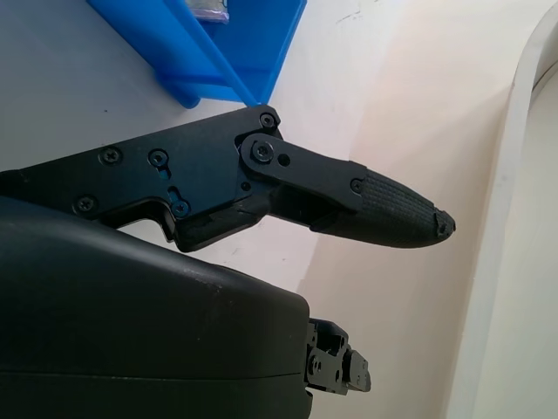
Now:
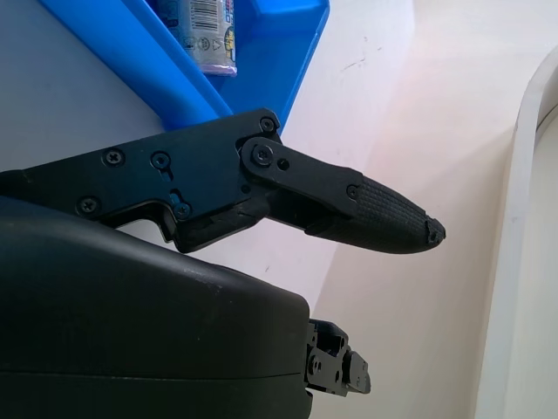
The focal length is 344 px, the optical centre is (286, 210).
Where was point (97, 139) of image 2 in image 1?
[88, 89]
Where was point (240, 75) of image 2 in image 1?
[232, 24]
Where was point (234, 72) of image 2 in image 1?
[226, 18]
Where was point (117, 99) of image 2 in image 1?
[106, 47]
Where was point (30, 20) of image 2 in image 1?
out of view
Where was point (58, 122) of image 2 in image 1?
[48, 70]
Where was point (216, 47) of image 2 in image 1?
out of view
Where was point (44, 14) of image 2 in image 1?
out of view
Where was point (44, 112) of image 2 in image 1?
[32, 58]
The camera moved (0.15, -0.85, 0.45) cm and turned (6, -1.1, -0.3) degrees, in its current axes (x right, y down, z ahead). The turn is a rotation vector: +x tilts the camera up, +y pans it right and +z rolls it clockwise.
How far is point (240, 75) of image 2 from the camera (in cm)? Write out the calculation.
In image 1: (232, 24)
Lens distortion: small
Corrected for the turn = (232, 24) rotated by (-6, 1.1, 0.3) degrees = (242, 68)
Disparity in y = 68 − 75 = -7 px, too small to triangulate
Depth by eye ≈ 30.1 cm
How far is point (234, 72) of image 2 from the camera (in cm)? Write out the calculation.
In image 1: (226, 18)
Lens distortion: small
Corrected for the turn = (226, 18) rotated by (-6, 1.1, 0.3) degrees = (236, 63)
Disparity in y = 63 − 72 = -9 px, too small to triangulate
Depth by eye ≈ 24.2 cm
